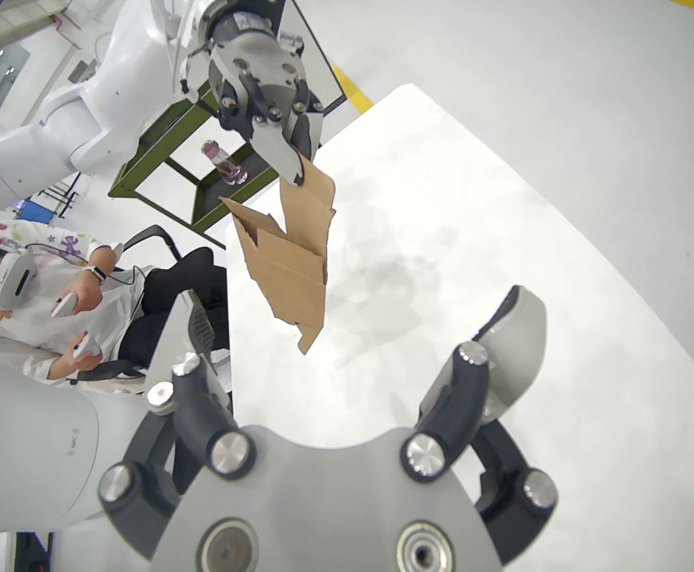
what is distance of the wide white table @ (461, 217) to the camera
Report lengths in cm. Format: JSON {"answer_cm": 38.0}
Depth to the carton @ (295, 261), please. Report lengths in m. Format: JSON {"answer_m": 0.243}
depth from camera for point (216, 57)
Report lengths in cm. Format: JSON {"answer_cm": 18.2}
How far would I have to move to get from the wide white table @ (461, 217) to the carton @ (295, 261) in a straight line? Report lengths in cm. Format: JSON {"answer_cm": 27.4}
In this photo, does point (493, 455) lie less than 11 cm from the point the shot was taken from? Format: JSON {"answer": true}
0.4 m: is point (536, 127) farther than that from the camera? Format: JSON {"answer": true}
